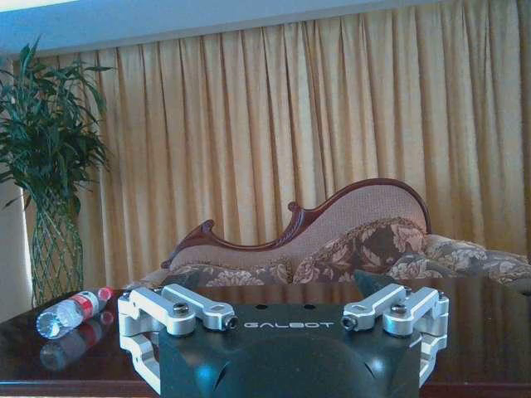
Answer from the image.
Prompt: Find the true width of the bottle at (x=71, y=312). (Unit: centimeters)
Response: about 6.2 cm

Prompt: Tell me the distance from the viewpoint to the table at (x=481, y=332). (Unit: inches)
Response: about 21.9 in

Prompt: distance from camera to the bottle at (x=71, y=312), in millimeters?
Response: about 685 mm

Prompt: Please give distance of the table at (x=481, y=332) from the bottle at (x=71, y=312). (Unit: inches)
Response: about 31.4 in

